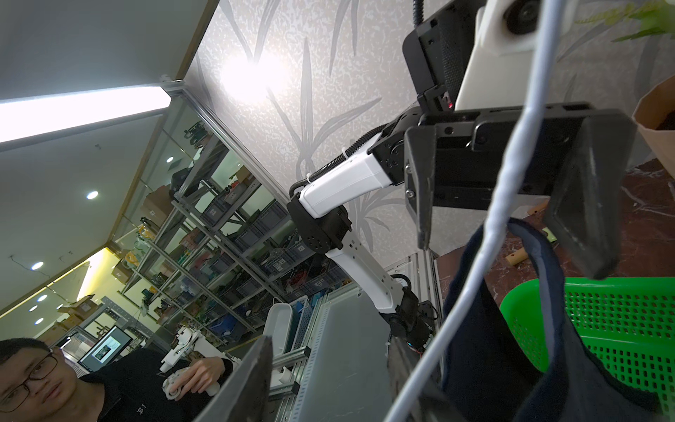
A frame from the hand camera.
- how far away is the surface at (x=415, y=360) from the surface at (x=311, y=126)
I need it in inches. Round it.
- 28 in.
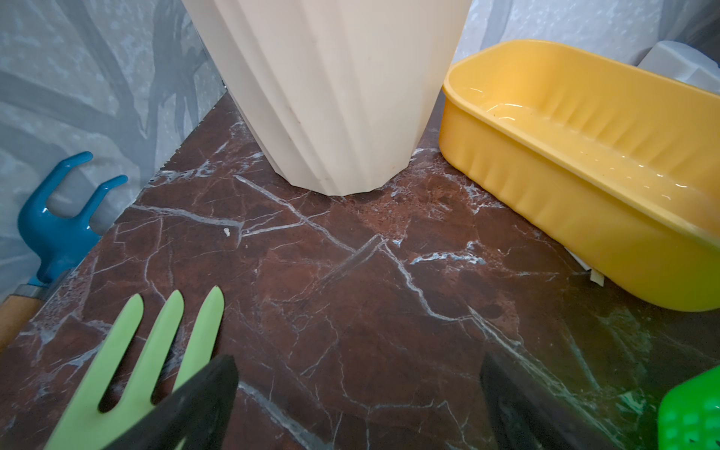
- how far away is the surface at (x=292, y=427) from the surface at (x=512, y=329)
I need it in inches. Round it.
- 6 in.
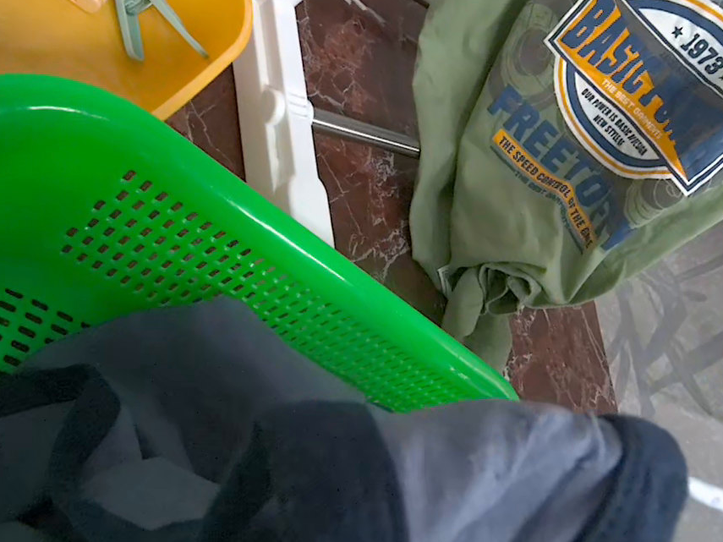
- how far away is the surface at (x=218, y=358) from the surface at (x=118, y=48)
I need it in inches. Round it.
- 7 in.
